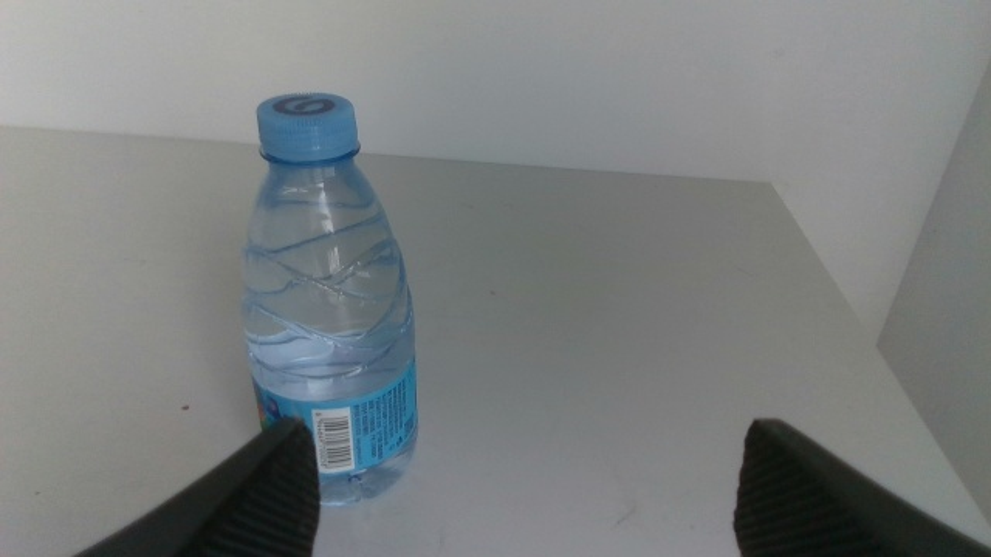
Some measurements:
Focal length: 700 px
> What is the camera-relative position of the bottle, in cm, with the axes x right, y down, z forward?
(-5.4, 0.8, 24.2)
